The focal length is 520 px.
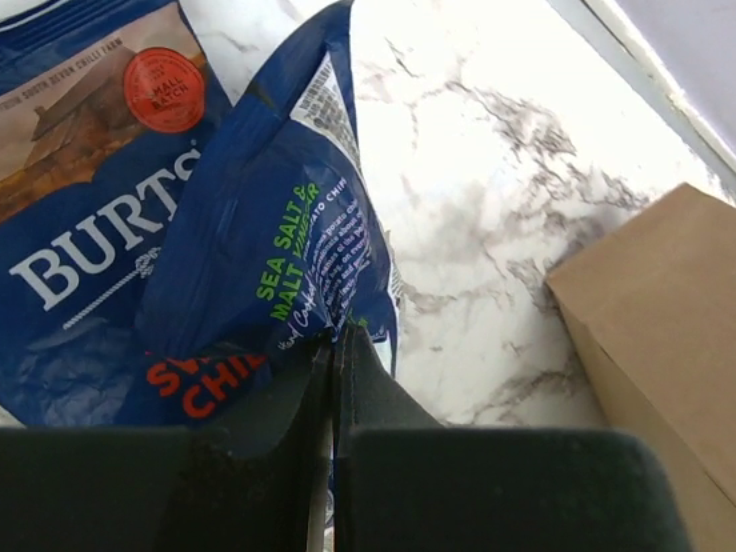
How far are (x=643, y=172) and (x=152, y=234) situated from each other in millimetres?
401

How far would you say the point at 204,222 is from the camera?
0.428ft

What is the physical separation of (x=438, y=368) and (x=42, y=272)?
8.92 inches

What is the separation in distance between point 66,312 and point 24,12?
10.3 centimetres

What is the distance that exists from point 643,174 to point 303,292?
1.336ft

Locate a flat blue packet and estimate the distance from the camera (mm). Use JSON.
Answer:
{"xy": [44, 199], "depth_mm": 179}

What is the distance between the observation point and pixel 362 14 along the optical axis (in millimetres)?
250

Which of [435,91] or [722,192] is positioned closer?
[435,91]

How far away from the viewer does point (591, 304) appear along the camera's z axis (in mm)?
349

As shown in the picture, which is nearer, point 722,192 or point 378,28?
point 378,28

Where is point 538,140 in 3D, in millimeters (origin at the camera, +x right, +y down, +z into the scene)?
(113, -90, 348)

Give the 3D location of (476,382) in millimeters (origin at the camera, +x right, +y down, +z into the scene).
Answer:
(74, 72, 357)

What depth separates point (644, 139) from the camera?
1.405 ft

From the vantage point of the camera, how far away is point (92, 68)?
0.601 ft

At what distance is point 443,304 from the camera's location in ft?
1.061

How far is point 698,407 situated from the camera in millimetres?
272

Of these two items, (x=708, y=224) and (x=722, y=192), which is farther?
(x=722, y=192)

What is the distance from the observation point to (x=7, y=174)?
6.79 inches
